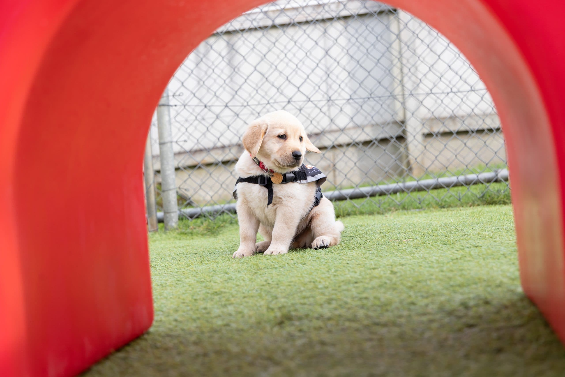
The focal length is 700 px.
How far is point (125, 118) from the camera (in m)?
0.969
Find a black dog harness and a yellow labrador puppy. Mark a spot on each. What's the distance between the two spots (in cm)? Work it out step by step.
Black dog harness: at (287, 178), depth ≈ 149.6 cm
Yellow labrador puppy: at (281, 190), depth ≈ 147.9 cm
Gap in the image plane ≈ 2.9 cm
Depth gap = 149.6 - 147.9 = 1.7 cm
Straight-line distance = √(gap in the image plane² + depth gap²) = √(2.9² + 1.7²) = 3.4 cm
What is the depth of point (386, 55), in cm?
257.4
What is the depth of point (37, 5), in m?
0.824
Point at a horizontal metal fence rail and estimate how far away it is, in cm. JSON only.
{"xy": [369, 191], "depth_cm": 205.3}
